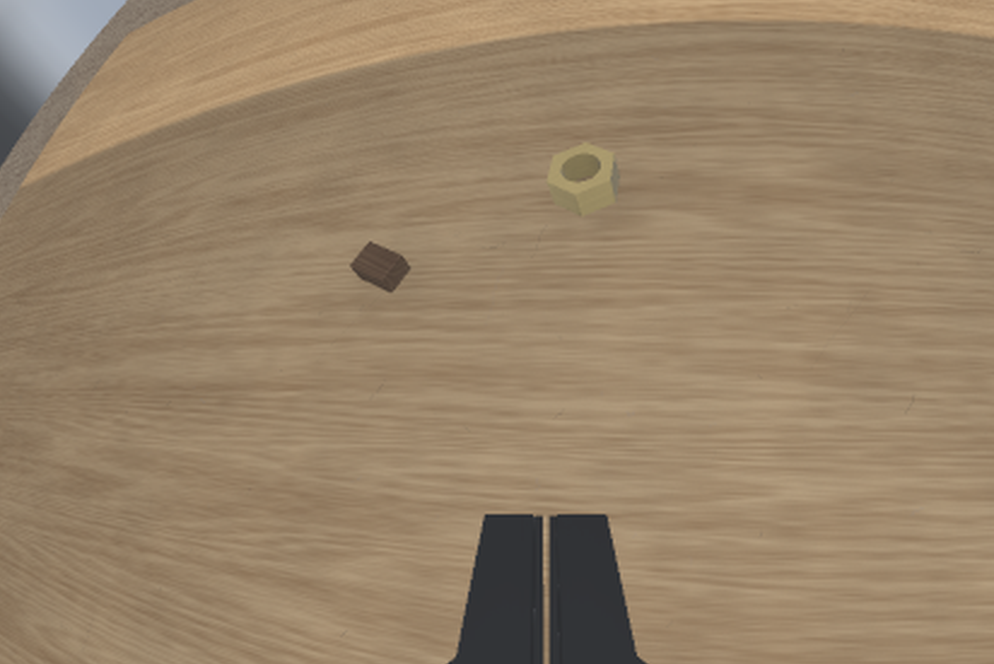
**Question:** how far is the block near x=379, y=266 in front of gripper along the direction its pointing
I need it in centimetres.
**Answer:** Approx. 28.1cm

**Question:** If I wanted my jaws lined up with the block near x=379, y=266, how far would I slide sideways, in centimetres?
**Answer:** Left by 10.1cm

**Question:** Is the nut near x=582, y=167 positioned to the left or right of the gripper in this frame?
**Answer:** Right

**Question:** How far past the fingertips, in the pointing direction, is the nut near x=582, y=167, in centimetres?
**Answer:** Approx. 31.6cm

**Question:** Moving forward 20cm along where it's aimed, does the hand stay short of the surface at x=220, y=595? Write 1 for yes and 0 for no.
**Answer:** 0

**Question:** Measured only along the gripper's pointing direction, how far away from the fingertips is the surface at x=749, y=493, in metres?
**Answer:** Approx. 0.136m

